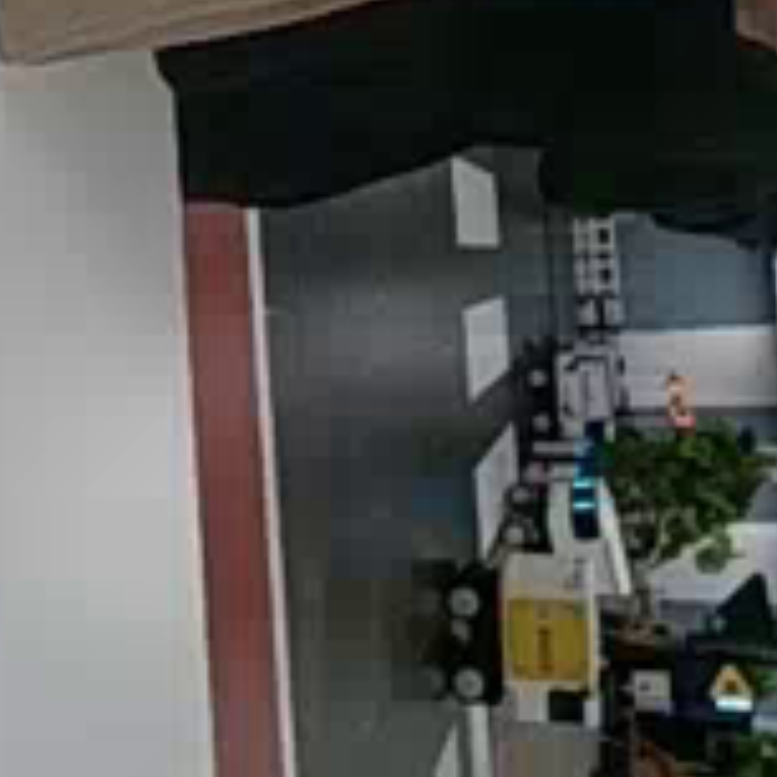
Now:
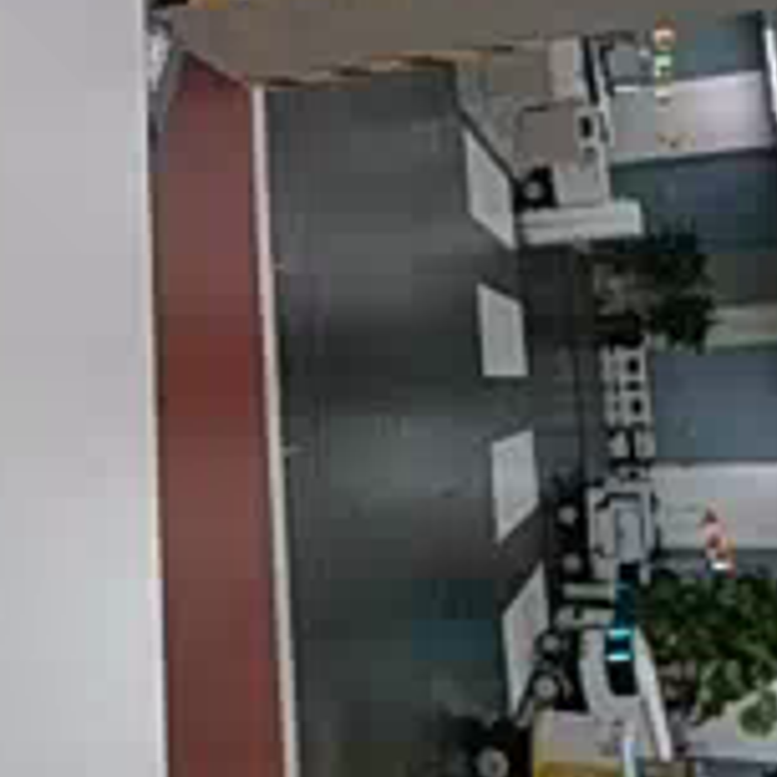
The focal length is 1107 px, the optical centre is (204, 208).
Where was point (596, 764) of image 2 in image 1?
[560, 597]
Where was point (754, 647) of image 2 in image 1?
[710, 495]
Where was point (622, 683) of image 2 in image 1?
[585, 528]
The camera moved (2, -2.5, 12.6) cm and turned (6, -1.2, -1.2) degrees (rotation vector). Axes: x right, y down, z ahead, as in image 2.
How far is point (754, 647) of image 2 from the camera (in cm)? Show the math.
Match in image 1: (710, 495)
Lens distortion: small
Without the rotation = (710, 495) rotated by (-6, 1.2, 1.2) degrees = (749, 638)
Parallax in y = 638 - 647 = -9 px, too small to triangulate
Depth by eye: about 784.2 cm
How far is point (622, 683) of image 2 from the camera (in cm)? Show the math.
Match in image 1: (585, 528)
Lens distortion: small
Without the rotation = (585, 528) rotated by (-6, 1.2, 1.2) degrees = (618, 670)
Parallax in y = 670 - 683 = -13 px
Pixels from centre = 670 - 208 = 462 px
Depth = (focal length * move down - pixels from centre * move ahead) / parallax = (1107 * (-2.5) - 462 * 12.6) / (-13) = (-2767.5 - 5821.2) / (-13) = -8588.7 / (-13) = 660.7 cm
